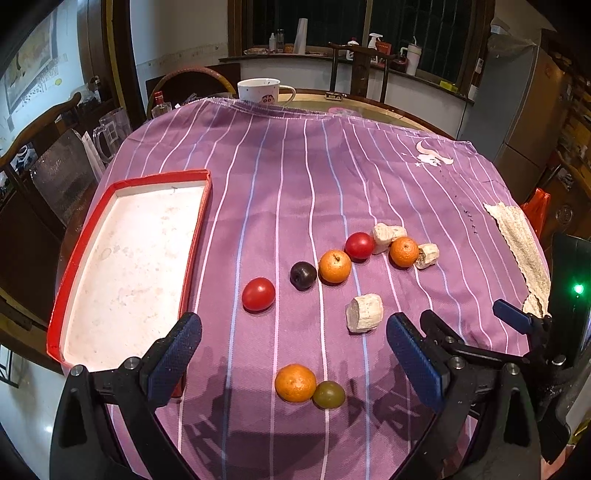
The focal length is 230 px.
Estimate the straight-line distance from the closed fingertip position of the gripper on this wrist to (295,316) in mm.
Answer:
91

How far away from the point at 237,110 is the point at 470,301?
56.0 centimetres

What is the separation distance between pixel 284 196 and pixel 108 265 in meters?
0.27

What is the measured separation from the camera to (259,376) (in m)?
0.18

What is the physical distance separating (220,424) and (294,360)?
0.09 meters

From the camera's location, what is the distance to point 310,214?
11.68 inches

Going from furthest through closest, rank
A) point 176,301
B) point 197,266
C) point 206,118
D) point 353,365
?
1. point 206,118
2. point 197,266
3. point 176,301
4. point 353,365

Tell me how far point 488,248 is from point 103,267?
60.2cm

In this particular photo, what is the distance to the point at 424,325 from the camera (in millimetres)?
150

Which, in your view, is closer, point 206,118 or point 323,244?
point 323,244

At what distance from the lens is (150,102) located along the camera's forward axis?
127.5 cm

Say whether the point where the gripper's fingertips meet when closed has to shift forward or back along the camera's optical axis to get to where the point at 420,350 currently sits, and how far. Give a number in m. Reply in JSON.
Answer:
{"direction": "back", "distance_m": 0.056}

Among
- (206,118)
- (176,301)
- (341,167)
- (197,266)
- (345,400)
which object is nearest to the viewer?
(345,400)

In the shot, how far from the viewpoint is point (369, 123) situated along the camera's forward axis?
1.680 feet

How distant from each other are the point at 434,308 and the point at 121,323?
0.35 m

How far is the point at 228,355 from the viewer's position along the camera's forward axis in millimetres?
188

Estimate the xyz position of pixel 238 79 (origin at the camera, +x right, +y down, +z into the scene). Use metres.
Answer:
(-0.399, -1.196, 1.247)

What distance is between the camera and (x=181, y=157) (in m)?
0.35

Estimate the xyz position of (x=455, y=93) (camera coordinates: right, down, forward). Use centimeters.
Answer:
(121.3, -117.2, 108.0)

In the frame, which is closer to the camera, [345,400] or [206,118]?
[345,400]

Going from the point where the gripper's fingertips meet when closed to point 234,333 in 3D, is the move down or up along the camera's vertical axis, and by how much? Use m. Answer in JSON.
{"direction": "down", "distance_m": 0.047}

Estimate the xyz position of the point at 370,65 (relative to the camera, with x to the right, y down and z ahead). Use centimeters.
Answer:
(49.8, -119.8, 107.1)

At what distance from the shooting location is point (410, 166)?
397 mm

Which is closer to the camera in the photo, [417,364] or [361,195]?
[417,364]

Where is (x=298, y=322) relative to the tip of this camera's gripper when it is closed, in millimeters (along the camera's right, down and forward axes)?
(4, 37, 81)

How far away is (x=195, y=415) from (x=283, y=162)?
0.38 metres

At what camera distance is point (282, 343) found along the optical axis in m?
0.20
